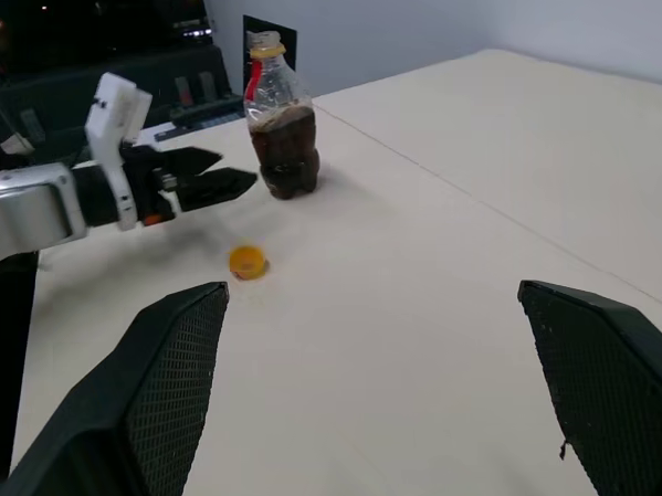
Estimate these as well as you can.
between the spot at pixel (280, 155) and the spot at pixel (630, 362) which is further from camera
the spot at pixel (280, 155)
Which is the more distant of the spot at pixel (128, 355) and the spot at pixel (406, 301)?
The farther one is the spot at pixel (406, 301).
depth of the spot at pixel (592, 78)
Close to 61.0 cm.
What is the depth value of the spot at pixel (537, 262)?
Around 32.6 cm.
